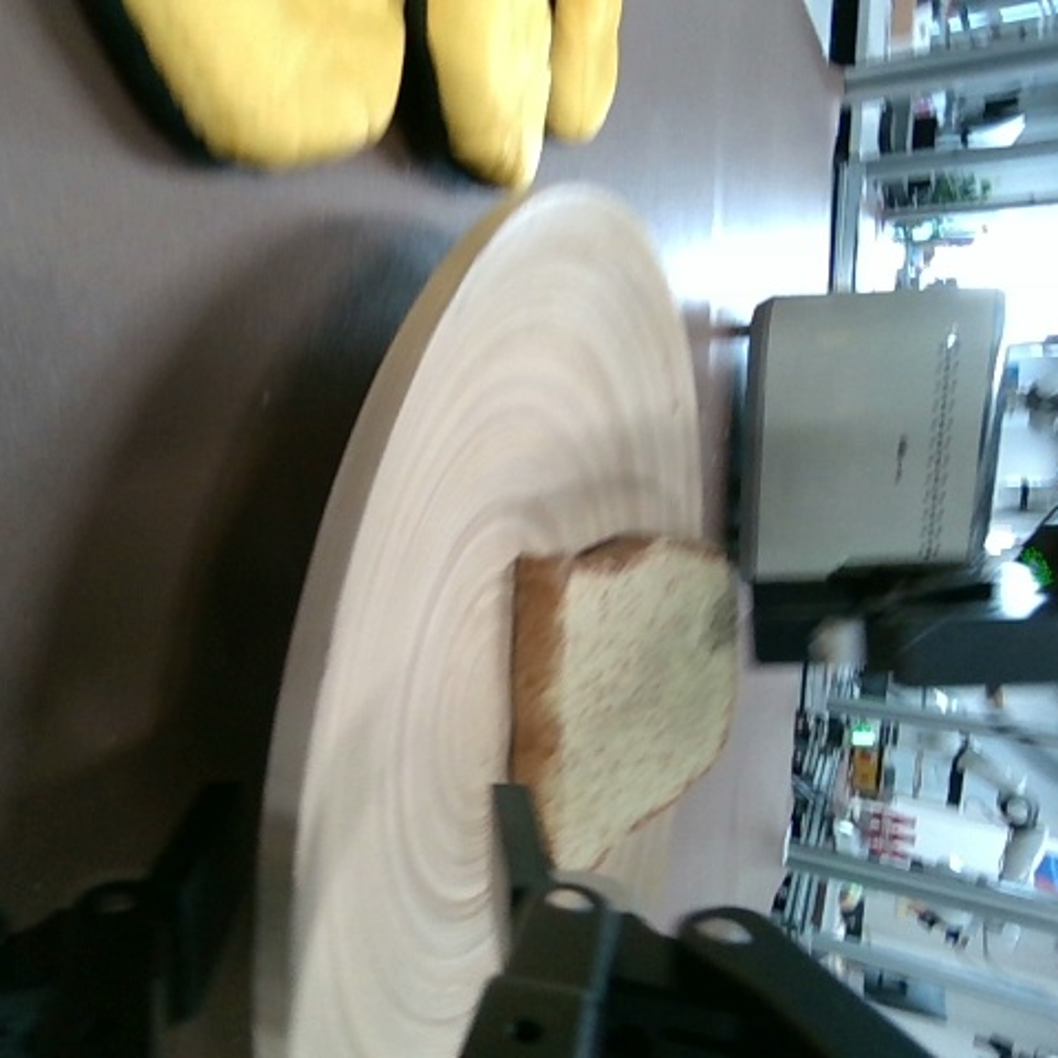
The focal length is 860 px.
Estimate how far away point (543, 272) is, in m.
0.23
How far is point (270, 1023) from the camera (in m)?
0.14
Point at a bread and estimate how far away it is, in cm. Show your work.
Pixel: (624, 622)
Opposite edges: (624, 538), (624, 834)
Apparent size = 834 − 538 = 296 px
True size ≈ 11.0 cm
Depth = focal length × true size / apparent size = 860 × 11.0 / 296 = 32.0 cm
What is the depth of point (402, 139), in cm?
22.7
